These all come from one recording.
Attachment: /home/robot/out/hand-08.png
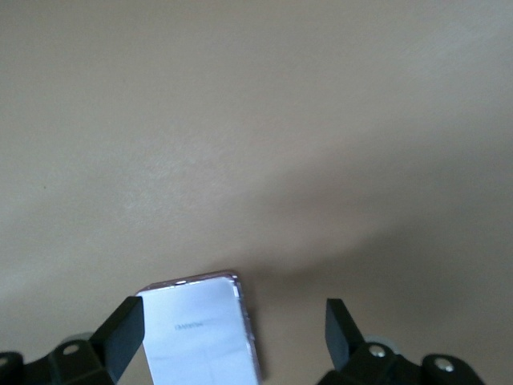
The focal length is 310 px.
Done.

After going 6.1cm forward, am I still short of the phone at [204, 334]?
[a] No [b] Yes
[a]
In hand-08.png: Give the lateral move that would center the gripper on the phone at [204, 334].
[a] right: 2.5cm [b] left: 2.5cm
[b]
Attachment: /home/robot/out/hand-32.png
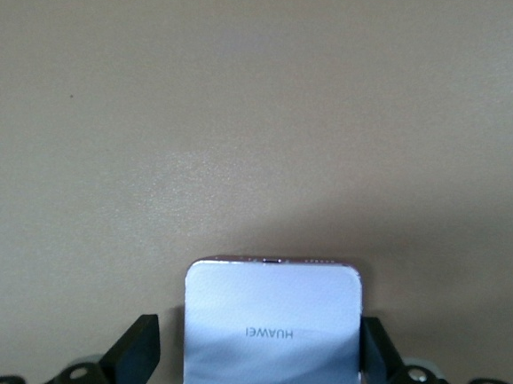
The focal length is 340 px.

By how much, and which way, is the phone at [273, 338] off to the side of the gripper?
Right: 0.5cm
